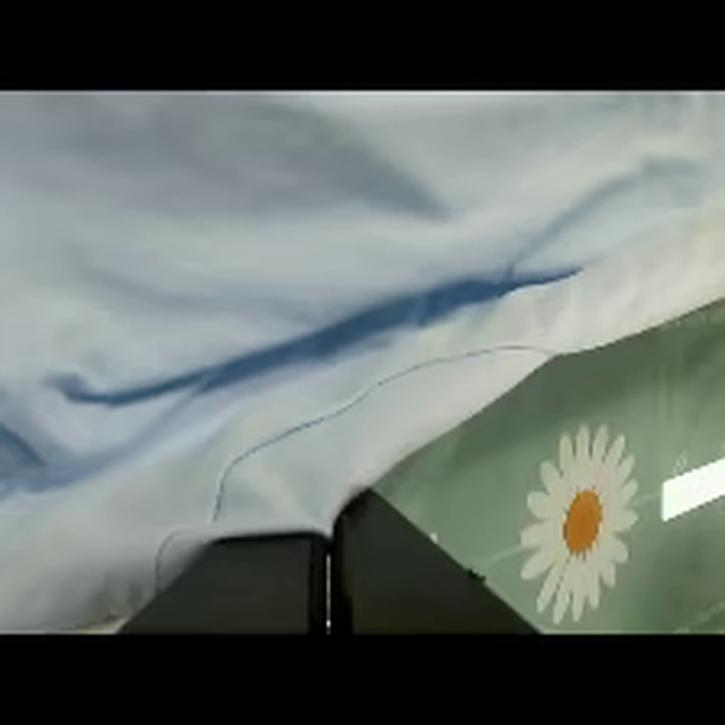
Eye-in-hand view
- Is the point at (600, 564) nearer than 700 millimeters to the camera or not?
- yes
- What's the depth to the point at (542, 525)?
- ~458 millimeters
- Can you estimate how far the point at (577, 606) is from the point at (687, 454)?
- ~146 millimeters
- Compute the depth of the point at (687, 454) in camera coordinates.
- ~550 millimeters
- How far would I have to move to get from the point at (648, 354) to the point at (600, 564) in a straight line?
- ~139 millimeters
- Could you estimate how far the point at (648, 354) is from the camera?
- ~501 millimeters
- how far away is the point at (577, 606) from the camera in this shot
- ~487 millimeters
- How much distance separates the camera from the point at (632, 457)?
- ~507 millimeters
